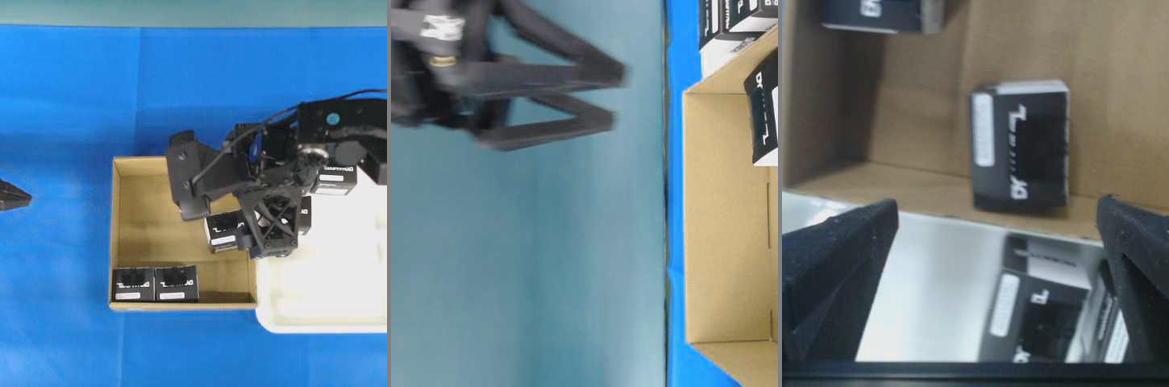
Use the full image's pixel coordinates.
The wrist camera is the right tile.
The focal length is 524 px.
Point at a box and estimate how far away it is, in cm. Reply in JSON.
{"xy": [1020, 147], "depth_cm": 24.8}
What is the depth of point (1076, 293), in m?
0.265
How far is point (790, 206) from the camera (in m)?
0.298
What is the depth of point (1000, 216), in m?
0.257
